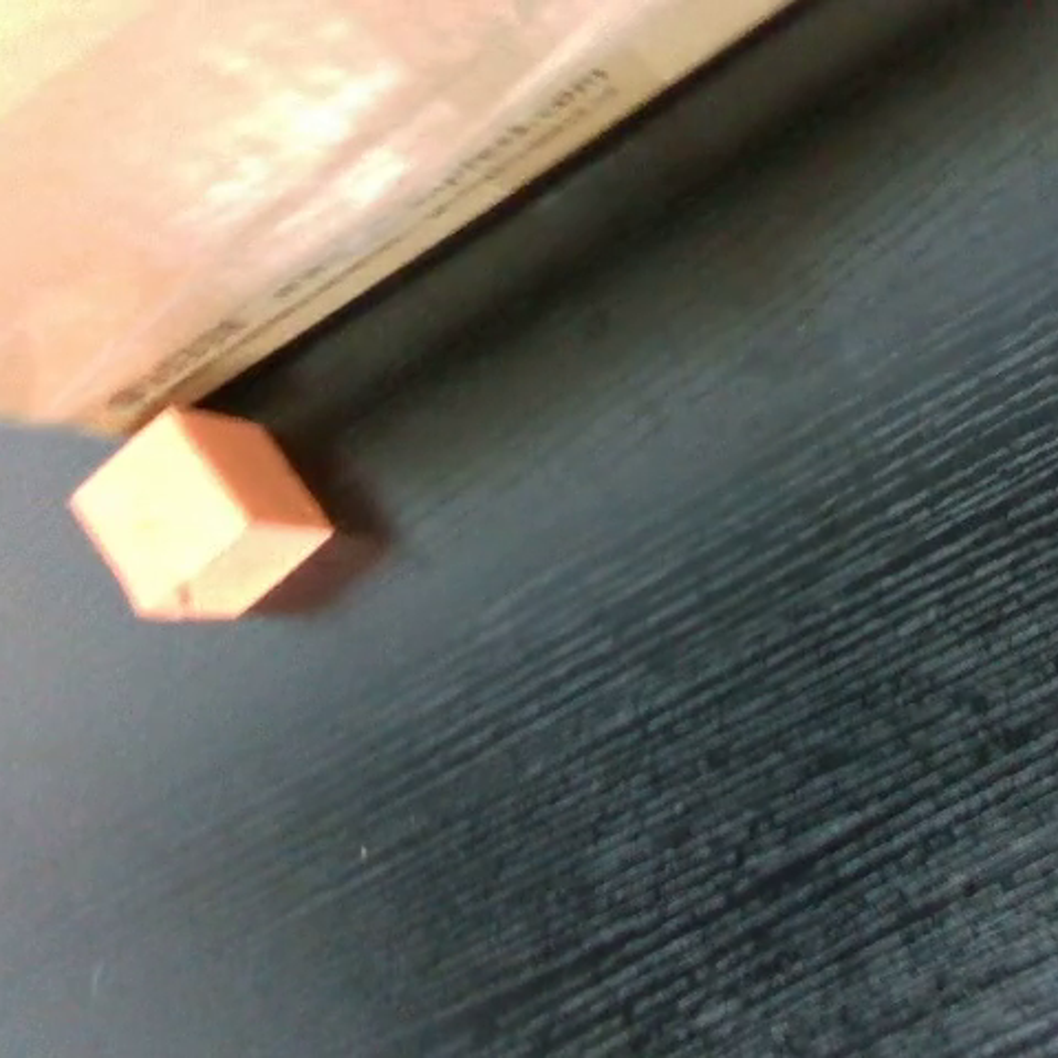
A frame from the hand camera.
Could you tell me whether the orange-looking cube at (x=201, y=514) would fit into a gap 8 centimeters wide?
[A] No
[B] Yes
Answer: [B] Yes
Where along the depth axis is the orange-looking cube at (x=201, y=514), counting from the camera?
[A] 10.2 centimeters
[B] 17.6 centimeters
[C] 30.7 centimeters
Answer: [C] 30.7 centimeters
